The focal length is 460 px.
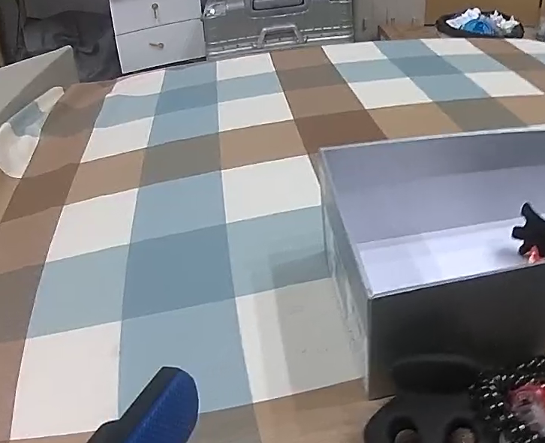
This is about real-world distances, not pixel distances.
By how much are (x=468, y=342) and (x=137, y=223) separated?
0.221m

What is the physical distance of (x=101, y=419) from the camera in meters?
0.189

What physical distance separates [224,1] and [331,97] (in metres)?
1.134

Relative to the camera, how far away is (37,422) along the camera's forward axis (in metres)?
0.190

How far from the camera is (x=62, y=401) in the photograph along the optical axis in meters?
0.198

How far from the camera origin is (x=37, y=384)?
0.683ft

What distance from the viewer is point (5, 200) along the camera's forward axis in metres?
0.352

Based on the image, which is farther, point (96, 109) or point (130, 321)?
point (96, 109)

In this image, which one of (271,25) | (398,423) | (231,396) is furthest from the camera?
(271,25)

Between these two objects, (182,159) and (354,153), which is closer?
(354,153)

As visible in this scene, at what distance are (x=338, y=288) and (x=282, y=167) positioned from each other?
127 millimetres

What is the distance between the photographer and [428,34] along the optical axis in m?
1.404

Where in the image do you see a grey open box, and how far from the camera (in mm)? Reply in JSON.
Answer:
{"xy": [543, 301], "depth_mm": 149}

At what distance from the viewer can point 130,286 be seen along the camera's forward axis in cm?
25.5

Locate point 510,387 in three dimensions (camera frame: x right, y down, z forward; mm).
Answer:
(89, 65, 152)

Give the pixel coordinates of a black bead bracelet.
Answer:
[532, 405]

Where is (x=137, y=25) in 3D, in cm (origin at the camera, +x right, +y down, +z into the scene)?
(-53.0, -70.4, 155.2)

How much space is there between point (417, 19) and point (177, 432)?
1750 mm

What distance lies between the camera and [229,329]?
221 mm
